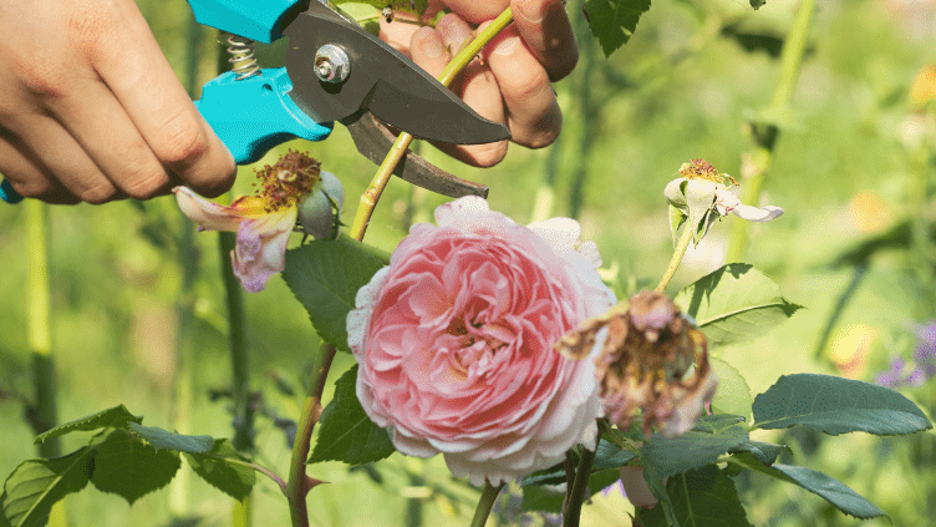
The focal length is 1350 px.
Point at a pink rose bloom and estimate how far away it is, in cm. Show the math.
Location: (481, 343)
Endpoints: (474, 484), (487, 206)
Span in the image = √((487 − 474)² + (484 − 206)²) = 278 px
Physical span ≈ 8.0 cm
Distance = focal length × physical span / span in the image = 1350 × 8.0 / 278 = 38.8 cm
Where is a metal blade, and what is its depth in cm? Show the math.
Location: (377, 82)
Endpoints: (288, 37), (503, 140)
Span in the image = √((503 − 288)² + (140 − 37)²) = 238 px
Physical span ≈ 9.0 cm
Distance = focal length × physical span / span in the image = 1350 × 9.0 / 238 = 51.1 cm
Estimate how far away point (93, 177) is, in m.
0.542
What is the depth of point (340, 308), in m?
0.405
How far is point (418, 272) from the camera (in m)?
0.392
